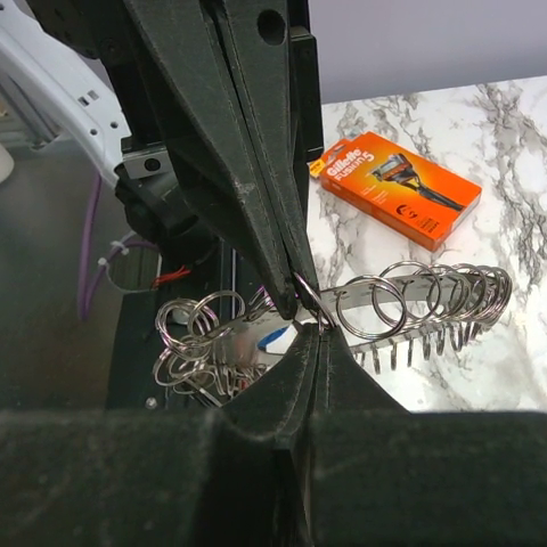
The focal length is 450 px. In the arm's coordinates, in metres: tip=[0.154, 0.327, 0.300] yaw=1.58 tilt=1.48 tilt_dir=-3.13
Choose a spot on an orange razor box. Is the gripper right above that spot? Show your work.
Orange razor box: pixel (401, 188)
Spot straight below the gripper: (322, 335)
Error right in the image ≈ 0.071 m
Error up in the image ≈ 0.327 m
Image right, in the arm's axes = (cos(yaw), sin(yaw)) = (cos(1.58), sin(1.58)) = (-0.009, 1.000)
Image up, in the arm's axes = (-sin(yaw), cos(yaw)) = (-1.000, -0.009)
Move = error right · image right + error up · image up = 0.071 · (-0.009, 1.000) + 0.327 · (-1.000, -0.009) = (-0.328, 0.068) m
Target = tip + move = (0.154, 0.327) + (-0.328, 0.068) = (-0.174, 0.395) m
Distance to move = √((-0.328)² + 0.068²) = 0.335 m
Lined up (within 0.02 m)? 0.335 ≥ 0.02, so no
